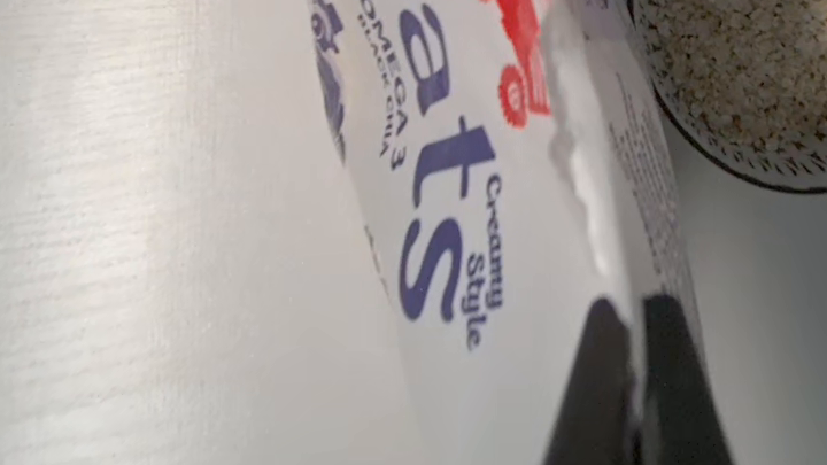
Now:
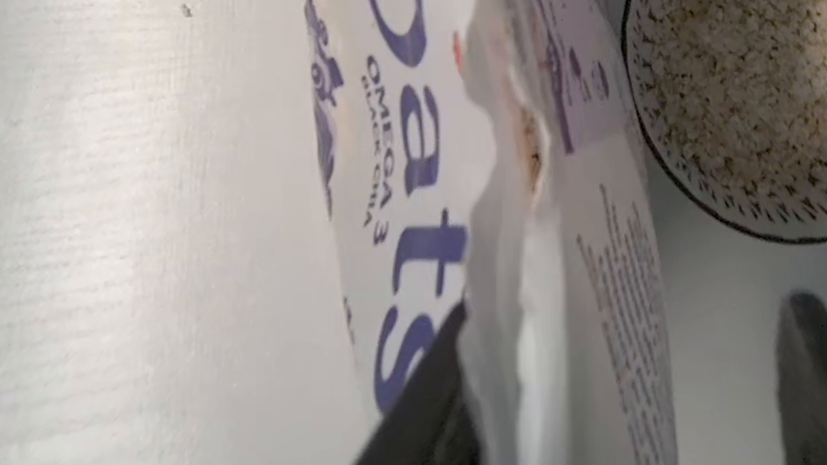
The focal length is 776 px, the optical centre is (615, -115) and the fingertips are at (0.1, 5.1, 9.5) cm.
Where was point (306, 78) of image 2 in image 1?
[307, 31]
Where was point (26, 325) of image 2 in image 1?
[41, 302]
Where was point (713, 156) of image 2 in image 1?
[721, 114]
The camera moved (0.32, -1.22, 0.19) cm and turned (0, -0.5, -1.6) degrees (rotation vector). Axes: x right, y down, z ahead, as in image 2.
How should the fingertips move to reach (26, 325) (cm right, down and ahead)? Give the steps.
Match in image 1: (41, 302)
Lens distortion: small
Corrected for the turn = (41, 302) rotated by (0, 0.5, 1.6) degrees = (40, 283)
Disparity in y = 283 - 325 = -42 px
Pixels from centre = 283 - (-115) = 398 px
Depth = (focal length * move down - pixels from centre * move ahead) / disparity = (776 * (-1.22) - 398 * 0.19) / (-42) = (-946.72 - 75.62) / (-42) = -1022.34 / (-42) = 24.3 cm
Right of the camera ~ -18.6 cm
Down from the camera ~ 12.9 cm
Offset = (right, down, depth) - fingertips = (-18.6, 12.9, 24.3) - (0.1, 5.1, 9.5) = (-18.7, 7.8, 14.8) cm
Between the fingers? no
